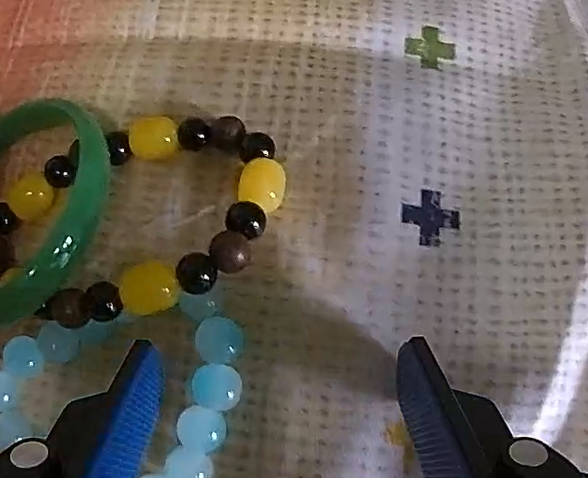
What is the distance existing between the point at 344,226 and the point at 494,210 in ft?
0.14

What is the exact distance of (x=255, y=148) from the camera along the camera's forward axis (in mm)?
137

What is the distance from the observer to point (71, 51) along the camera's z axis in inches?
6.25

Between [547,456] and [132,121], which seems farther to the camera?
[132,121]

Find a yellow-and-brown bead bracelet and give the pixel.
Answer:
[153,224]

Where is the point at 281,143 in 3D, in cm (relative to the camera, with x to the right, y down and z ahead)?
(-0.3, -2.6, 14.3)

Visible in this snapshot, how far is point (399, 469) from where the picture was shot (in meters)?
0.11

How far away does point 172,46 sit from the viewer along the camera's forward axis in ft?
0.51

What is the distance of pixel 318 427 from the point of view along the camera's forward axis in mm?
117

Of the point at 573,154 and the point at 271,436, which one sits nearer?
the point at 271,436

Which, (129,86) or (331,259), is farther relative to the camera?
(129,86)

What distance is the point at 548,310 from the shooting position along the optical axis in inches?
4.89

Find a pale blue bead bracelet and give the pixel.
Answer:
(216, 387)

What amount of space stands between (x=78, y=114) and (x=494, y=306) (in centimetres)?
12.3

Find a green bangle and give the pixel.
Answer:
[16, 224]

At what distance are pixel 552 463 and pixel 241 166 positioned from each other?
0.348 feet

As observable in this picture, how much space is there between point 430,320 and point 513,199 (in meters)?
0.04

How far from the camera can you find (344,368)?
12.2 centimetres

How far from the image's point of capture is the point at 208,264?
118 mm

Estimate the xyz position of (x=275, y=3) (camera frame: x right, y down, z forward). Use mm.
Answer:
(-6, -78, 162)
